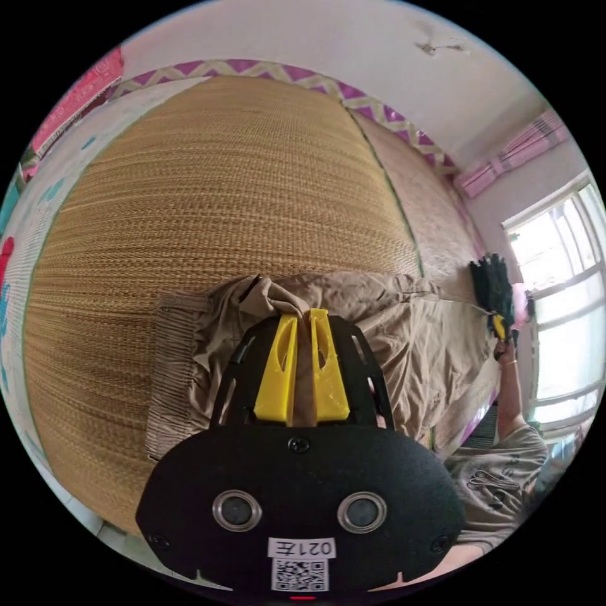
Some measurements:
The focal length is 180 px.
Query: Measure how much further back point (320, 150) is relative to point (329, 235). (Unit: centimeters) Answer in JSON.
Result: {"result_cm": 10.5}
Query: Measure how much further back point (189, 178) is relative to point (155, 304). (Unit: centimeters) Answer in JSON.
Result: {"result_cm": 6.9}
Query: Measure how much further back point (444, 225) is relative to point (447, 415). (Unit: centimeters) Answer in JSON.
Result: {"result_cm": 38.5}
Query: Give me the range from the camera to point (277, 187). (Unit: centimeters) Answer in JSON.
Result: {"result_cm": 41.3}
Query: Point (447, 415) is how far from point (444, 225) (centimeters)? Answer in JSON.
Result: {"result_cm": 110.1}
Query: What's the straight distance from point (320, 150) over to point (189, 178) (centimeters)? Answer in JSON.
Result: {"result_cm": 51.4}
